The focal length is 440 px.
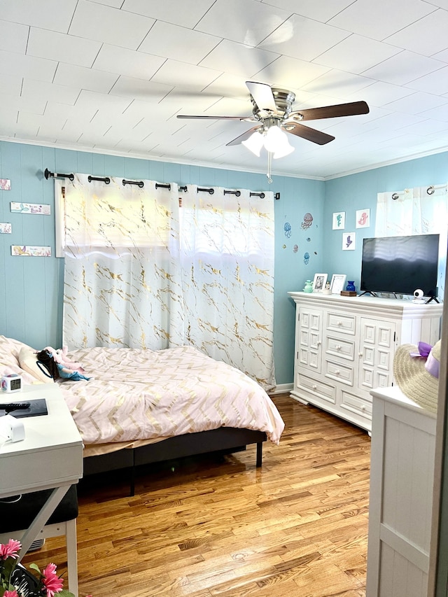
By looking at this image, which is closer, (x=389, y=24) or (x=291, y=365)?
(x=389, y=24)

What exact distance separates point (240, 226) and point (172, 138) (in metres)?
1.34

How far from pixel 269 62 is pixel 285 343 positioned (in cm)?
338

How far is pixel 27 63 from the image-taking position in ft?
7.50

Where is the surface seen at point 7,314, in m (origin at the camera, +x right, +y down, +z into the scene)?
(-1.91, 0.14, 3.87)

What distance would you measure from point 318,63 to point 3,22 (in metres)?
1.47

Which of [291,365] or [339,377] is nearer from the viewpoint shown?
[339,377]

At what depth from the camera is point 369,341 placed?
152 inches

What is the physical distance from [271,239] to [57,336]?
243 centimetres

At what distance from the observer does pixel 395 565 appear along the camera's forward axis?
1.53 meters

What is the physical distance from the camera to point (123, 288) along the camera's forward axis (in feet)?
13.9

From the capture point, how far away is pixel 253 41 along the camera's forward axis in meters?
2.04

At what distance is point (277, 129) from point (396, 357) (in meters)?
1.64

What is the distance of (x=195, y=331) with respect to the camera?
4609mm

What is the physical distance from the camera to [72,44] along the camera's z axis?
6.81 feet

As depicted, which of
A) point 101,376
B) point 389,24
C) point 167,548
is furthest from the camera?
point 101,376

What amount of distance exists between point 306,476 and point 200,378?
102 cm

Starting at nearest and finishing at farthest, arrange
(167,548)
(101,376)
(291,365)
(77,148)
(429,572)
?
(429,572), (167,548), (101,376), (77,148), (291,365)

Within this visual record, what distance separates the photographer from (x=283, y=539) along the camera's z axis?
239cm

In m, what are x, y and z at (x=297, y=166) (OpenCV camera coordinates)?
(0.78, -1.39, 4.62)

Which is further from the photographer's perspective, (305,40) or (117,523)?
(117,523)

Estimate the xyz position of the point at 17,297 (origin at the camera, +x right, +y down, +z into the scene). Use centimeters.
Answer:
(-184, -1, 390)

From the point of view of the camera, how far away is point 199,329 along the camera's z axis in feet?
15.2
